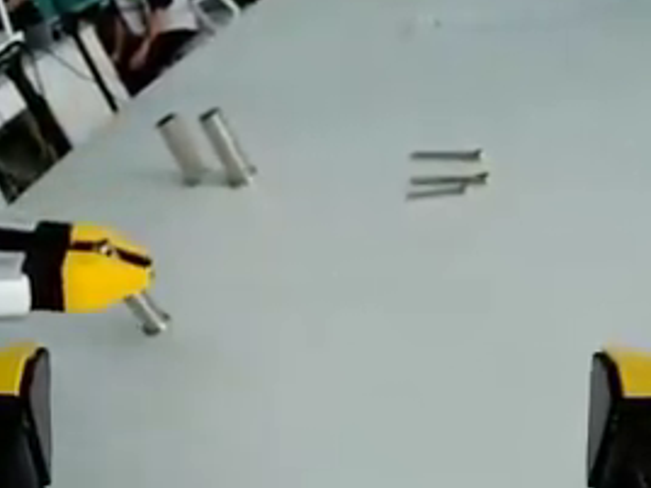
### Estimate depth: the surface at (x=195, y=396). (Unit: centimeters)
Maybe 26.3 cm.

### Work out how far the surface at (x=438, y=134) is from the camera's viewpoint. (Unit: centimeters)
Looks like 36.6 cm.

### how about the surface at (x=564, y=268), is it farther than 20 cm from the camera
Yes

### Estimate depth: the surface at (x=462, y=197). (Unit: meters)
I'd say 0.305 m.

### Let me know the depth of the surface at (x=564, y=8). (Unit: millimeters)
Estimated at 445 mm.

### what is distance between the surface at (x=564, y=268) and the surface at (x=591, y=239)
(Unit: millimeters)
23 mm or so.

